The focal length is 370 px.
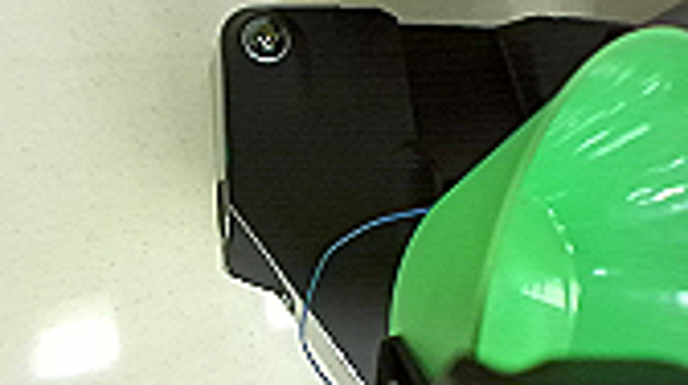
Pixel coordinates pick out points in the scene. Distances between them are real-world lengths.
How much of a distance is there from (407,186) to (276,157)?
15.0 centimetres

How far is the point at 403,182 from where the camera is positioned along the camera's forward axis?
16.66 inches

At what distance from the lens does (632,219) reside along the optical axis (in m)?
0.17

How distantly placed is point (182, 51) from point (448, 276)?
75.0cm

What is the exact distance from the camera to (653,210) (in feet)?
0.56

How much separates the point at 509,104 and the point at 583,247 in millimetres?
387

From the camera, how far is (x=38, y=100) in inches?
25.88

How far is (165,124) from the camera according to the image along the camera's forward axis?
27.08 inches

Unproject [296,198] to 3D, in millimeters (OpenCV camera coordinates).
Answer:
(-51, 7, 402)

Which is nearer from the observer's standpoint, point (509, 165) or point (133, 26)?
point (509, 165)

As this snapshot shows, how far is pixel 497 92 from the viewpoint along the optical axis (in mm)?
525

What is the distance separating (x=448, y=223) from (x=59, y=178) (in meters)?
0.75

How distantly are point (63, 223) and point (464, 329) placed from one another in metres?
0.76

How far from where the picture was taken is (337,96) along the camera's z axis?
43.7 cm

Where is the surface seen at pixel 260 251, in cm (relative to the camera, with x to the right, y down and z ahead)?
(-8.8, 6.2, 38.9)

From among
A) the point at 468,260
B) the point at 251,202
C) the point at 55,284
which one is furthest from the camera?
the point at 55,284

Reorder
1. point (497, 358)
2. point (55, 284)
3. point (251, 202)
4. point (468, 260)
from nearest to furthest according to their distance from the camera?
point (468, 260) → point (497, 358) → point (251, 202) → point (55, 284)

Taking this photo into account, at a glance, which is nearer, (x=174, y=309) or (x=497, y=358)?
(x=497, y=358)

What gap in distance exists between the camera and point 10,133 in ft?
2.11

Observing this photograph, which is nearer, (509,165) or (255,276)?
(509,165)

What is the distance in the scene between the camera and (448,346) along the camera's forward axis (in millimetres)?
115

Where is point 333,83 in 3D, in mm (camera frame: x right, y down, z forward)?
(-12, -129, 440)

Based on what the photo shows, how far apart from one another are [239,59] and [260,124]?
0.267 feet
